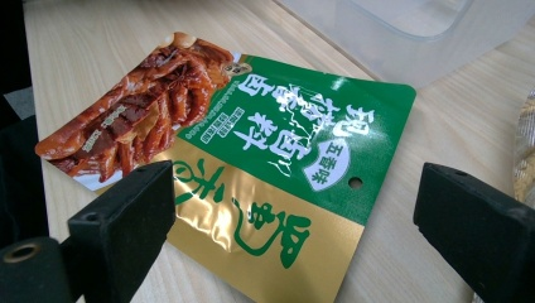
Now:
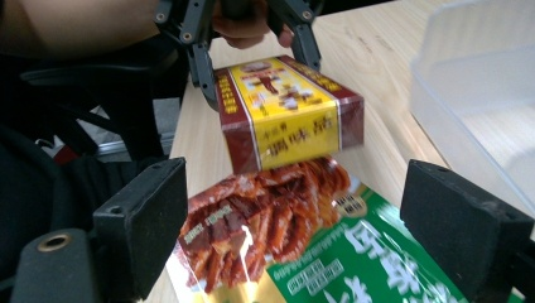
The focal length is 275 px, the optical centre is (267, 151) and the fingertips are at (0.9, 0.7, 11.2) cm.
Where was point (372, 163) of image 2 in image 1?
[248, 40]
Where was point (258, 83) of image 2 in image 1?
out of view
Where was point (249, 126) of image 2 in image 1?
out of view
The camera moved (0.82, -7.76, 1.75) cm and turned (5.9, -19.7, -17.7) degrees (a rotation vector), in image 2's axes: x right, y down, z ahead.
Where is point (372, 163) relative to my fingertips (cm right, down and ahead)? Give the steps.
Match in image 1: (248, 40)
Lens distortion: small
Corrected for the turn = (248, 40) rotated by (-5.9, 19.7, 17.7) degrees = (374, 81)
Parallax in y = 81 − 163 = -82 px
Pixels from centre = 81 − 151 = -70 px
Depth = (focal length × move down − pixels from centre × move ahead) ÷ parallax = (275 × (-7.76) − (-70) × 1.75) ÷ (-82) = (-2134 − (-122.5)) ÷ (-82) = -2011.5 ÷ (-82) = 24.5 cm
Right of the camera = (x − centre x) × depth ÷ focal length = (372 − 267) × 24.5 ÷ 275 = 9.4 cm
Down from the camera = (y − centre y) × depth ÷ focal length = (163 − 151) × 24.5 ÷ 275 = 1.1 cm
From the fingertips = (right, down, depth) − fingertips = (9.4, 1.1, 24.5) − (0.9, 0.7, 11.2) = (8.5, 0.4, 13.3) cm
If I closed now, would that point be between the fingertips? no
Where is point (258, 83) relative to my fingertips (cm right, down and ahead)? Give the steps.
Match in image 1: out of view, so can't triangulate
Depth ≈ 15.0 cm
Right of the camera = (x − centre x) × depth ÷ focal length = (258 − 267) × 15.0 ÷ 275 = -0.5 cm
Down from the camera = (y − centre y) × depth ÷ focal length = (83 − 151) × 15.0 ÷ 275 = -3.7 cm
From the fingertips = (right, down, depth) − fingertips = (-0.5, -3.7, 15.0) − (0.9, 0.7, 11.2) = (-1.4, -4.4, 3.8) cm
If I closed now, would that point be between the fingertips? no
